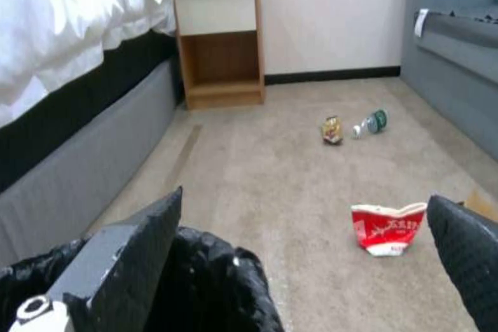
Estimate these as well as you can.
length the red-and-white carton please
A. 5 cm
B. 25 cm
C. 8 cm
D. 15 cm
D
Depth of the gold-brown wrapper from the viewer?
A. 26 cm
B. 75 cm
C. 44 cm
D. 125 cm
D
Which one's nearer, the small green-labelled bottle or the red-and-white carton?
A. the red-and-white carton
B. the small green-labelled bottle
A
